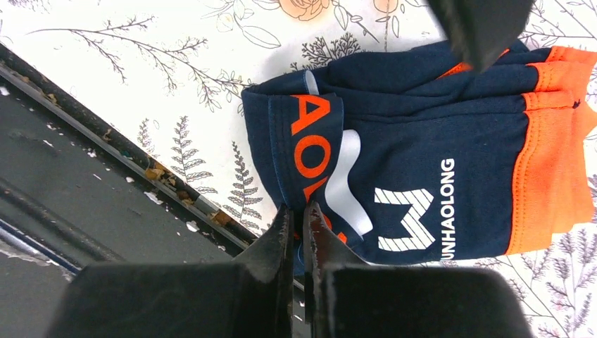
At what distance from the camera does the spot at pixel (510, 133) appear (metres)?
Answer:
About 0.137 metres from the camera.
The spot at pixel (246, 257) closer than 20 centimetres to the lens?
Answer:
yes
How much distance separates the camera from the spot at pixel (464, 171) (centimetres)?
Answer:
Close to 14.5 centimetres.
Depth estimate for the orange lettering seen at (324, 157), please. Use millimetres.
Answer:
The depth is 133 millimetres.
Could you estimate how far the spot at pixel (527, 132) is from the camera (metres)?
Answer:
That's 0.135 metres.
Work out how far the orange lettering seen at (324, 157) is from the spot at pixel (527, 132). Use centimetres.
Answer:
Straight line: 9.2 centimetres.
